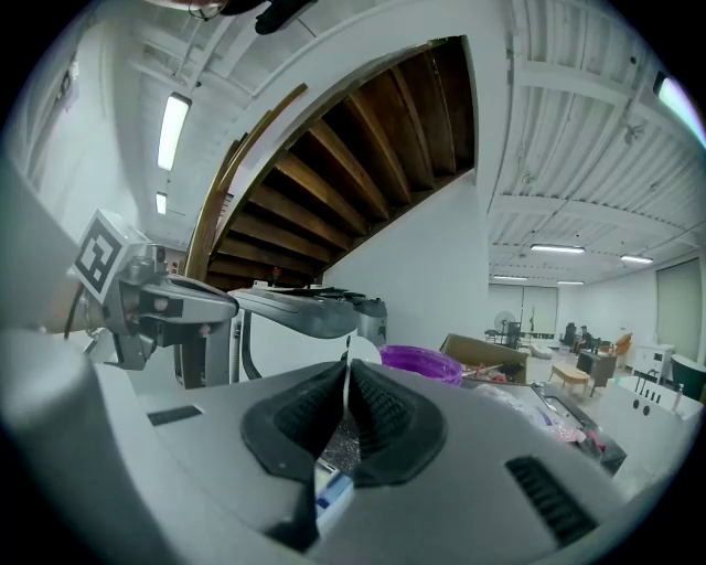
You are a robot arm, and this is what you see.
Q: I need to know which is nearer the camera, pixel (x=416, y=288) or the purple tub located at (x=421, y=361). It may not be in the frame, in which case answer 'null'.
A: the purple tub located at (x=421, y=361)
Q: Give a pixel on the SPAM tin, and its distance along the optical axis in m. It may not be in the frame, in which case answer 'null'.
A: null
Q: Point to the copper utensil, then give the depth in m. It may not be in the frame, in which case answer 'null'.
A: null
